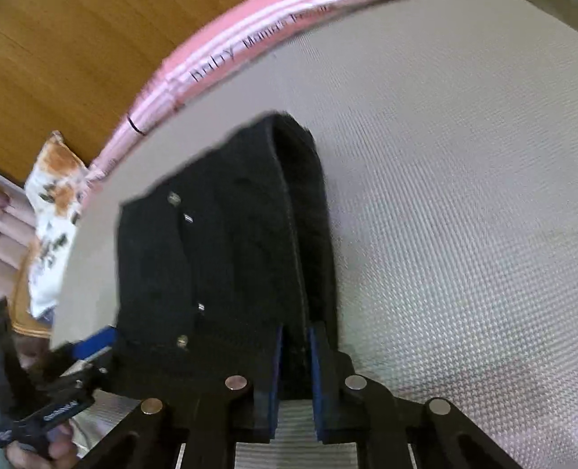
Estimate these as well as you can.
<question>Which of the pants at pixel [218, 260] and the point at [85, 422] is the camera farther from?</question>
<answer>The point at [85, 422].</answer>
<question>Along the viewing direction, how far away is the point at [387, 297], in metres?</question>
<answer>The point at [387, 297] sits about 0.142 m away.</answer>
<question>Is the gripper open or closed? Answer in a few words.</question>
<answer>Slightly open</answer>
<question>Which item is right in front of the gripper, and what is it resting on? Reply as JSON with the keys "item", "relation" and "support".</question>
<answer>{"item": "folded black cloth", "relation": "on", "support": "grey surface"}</answer>
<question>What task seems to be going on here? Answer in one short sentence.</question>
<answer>A piece of clothing is being folded.</answer>
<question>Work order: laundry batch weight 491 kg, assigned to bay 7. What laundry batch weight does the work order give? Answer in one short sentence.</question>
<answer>The laundry batch weight is 491 kg.</answer>
